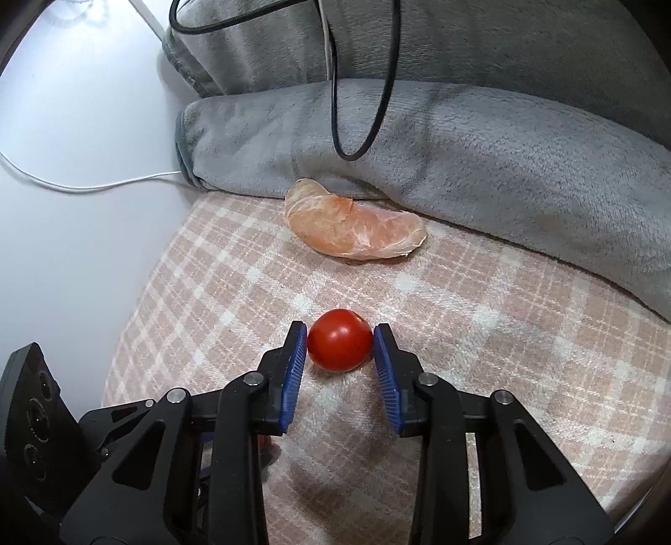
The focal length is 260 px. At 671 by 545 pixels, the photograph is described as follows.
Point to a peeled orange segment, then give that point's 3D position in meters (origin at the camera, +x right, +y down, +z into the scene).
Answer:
[357, 233], at (0.011, -0.017, 0.141)

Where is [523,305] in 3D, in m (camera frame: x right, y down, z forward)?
(0.096, 0.021, 0.106)

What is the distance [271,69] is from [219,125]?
7.8cm

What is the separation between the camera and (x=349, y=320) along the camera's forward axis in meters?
0.117

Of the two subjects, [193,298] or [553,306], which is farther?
[193,298]

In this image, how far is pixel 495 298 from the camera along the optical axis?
0.115 metres

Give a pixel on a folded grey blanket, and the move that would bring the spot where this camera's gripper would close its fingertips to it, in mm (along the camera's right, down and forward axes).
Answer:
[461, 147], offset (59, -93, -24)

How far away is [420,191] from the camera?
13.7cm

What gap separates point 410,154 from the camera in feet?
0.423

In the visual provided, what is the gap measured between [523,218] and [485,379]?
0.081 metres

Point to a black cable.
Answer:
(384, 105)

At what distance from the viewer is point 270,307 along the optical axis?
165 mm

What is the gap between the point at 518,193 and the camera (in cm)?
9.7

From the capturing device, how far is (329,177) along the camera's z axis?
176 millimetres

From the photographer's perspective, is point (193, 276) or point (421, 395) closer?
point (421, 395)

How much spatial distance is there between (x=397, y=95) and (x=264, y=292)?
15.0 centimetres

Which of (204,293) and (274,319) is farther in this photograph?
(204,293)

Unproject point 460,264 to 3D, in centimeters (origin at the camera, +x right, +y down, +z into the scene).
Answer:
(6.8, 0.0, 13.1)

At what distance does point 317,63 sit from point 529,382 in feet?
0.785

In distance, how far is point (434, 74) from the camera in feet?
0.375
